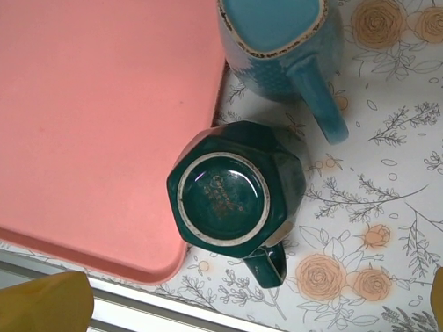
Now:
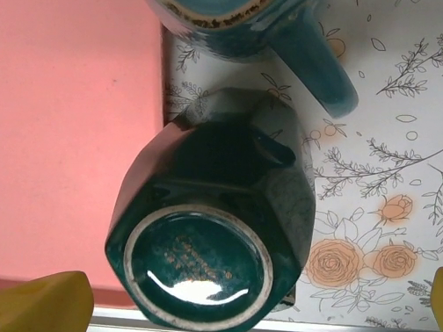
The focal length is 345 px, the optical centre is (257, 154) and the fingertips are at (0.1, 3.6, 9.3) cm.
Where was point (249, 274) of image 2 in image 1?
[254, 209]
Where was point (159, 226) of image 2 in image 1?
[206, 165]
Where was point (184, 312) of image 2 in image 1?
[207, 231]
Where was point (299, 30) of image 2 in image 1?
[309, 70]
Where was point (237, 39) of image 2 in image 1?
[272, 69]
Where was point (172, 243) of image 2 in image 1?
[210, 180]
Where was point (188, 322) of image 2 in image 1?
[208, 239]
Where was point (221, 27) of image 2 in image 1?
[264, 58]
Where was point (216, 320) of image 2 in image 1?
[227, 239]
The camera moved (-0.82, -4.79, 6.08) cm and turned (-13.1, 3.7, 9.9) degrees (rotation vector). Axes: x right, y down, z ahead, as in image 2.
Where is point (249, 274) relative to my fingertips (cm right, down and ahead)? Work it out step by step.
In image 1: (254, 209)
Lens distortion: small
Corrected for the turn = (254, 209) rotated by (13.1, -3.7, -9.9) degrees = (234, 132)
Parallax in y = 132 − 274 = -142 px
Pixels from centre = 132 − 154 = -22 px
Depth = (focal length × move down − pixels from centre × move ahead) ÷ parallax = (345 × (-4.79) − (-22) × 6.08) ÷ (-142) = (-1652.55 − (-133.76)) ÷ (-142) = -1518.79 ÷ (-142) = 10.7 cm
Right of the camera = (x − centre x) × depth ÷ focal length = (249 − 257) × 10.7 ÷ 345 = -0.2 cm
Down from the camera = (y − centre y) × depth ÷ focal length = (274 − 154) × 10.7 ÷ 345 = 3.7 cm
From the fingertips = (right, down, depth) − fingertips = (-0.2, 3.7, 10.7) − (0.1, 3.6, 9.3) = (-0.3, 0.1, 1.4) cm
Between the fingers? maybe
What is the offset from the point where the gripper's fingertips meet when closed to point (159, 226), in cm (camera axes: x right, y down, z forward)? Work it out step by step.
In image 1: (206, 165)
Lens distortion: small
Corrected for the turn = (206, 165) rotated by (13.1, -3.7, -9.9) degrees = (178, 96)
Parallax in y = 96 − 226 = -130 px
Pixels from centre = 96 − 154 = -58 px
Depth = (focal length × move down − pixels from centre × move ahead) ÷ parallax = (345 × (-4.79) − (-58) × 6.08) ÷ (-130) = (-1652.55 − (-352.64)) ÷ (-130) = -1299.91 ÷ (-130) = 10.0 cm
Right of the camera = (x − centre x) × depth ÷ focal length = (159 − 257) × 10.0 ÷ 345 = -2.8 cm
Down from the camera = (y − centre y) × depth ÷ focal length = (226 − 154) × 10.0 ÷ 345 = 2.1 cm
From the fingertips = (right, down, depth) − fingertips = (-2.8, 2.1, 10.0) − (0.1, 3.6, 9.3) = (-2.9, -1.5, 0.7) cm
Between the fingers? maybe
